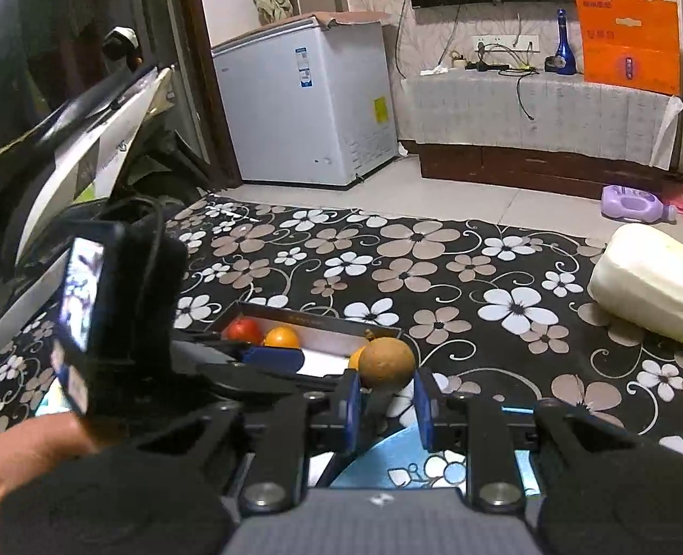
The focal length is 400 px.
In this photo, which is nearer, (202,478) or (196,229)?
(202,478)

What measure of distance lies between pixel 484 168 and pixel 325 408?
1.81 metres

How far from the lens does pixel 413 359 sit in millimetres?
147

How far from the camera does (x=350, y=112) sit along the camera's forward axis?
72.78 inches

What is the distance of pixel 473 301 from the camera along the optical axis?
375 millimetres

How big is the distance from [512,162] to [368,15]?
3.416 ft

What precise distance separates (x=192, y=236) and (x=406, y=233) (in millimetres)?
369

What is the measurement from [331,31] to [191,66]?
971 mm

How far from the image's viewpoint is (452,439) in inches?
3.50

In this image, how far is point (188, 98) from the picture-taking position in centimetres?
216.5

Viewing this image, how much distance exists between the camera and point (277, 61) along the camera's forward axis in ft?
5.73

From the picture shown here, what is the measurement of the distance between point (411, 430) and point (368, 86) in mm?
1994

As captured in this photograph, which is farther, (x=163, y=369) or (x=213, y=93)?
(x=213, y=93)

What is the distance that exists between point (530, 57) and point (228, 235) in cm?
178.2

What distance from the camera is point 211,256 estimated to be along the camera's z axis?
1.907ft

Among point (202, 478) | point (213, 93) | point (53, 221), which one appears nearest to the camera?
point (202, 478)

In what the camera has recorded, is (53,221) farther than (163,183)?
No

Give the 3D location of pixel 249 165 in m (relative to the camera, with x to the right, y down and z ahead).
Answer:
(-0.548, -0.656, 2.272)

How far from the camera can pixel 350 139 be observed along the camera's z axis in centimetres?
190.2

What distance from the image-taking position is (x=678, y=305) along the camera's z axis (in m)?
0.24

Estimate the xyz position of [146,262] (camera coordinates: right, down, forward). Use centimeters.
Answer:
(-7.9, -0.6, 14.9)

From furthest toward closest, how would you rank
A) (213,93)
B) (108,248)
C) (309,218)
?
1. (213,93)
2. (309,218)
3. (108,248)

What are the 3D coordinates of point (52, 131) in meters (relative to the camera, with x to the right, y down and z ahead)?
(-0.864, -0.422, 0.896)
